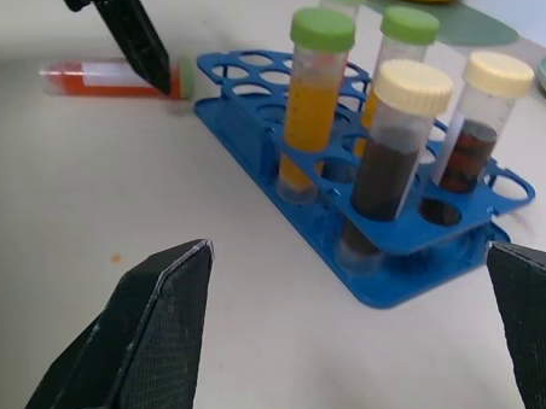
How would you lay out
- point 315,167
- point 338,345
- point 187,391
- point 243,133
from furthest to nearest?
point 243,133 → point 315,167 → point 338,345 → point 187,391

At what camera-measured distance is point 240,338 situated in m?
0.229

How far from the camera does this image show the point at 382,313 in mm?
253

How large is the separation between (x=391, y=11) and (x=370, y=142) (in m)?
0.104

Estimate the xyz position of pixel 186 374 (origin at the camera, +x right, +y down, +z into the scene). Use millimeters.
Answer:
(-15, 29, 82)

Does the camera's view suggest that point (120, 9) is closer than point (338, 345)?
No

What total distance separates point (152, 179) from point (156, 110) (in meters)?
0.092

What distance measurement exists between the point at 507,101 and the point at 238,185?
0.174 meters

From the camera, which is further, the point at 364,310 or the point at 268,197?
the point at 268,197

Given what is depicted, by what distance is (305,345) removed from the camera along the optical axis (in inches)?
9.04

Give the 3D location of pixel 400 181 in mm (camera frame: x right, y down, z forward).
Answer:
(63, -11, 232)

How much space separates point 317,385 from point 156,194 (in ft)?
0.528

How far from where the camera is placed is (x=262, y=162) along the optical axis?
319 millimetres

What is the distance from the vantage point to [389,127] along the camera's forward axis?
0.713 ft

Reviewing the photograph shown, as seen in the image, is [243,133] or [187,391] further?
[243,133]

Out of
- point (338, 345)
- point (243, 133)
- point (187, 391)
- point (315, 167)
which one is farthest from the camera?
point (243, 133)

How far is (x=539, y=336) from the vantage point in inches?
2.99

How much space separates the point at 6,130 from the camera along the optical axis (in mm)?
342

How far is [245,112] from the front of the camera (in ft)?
1.045

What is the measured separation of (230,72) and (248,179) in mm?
121

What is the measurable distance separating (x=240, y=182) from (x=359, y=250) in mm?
107

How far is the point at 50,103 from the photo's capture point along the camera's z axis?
380 millimetres

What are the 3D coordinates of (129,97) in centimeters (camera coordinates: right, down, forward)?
(-11.5, -8.7, 40.1)
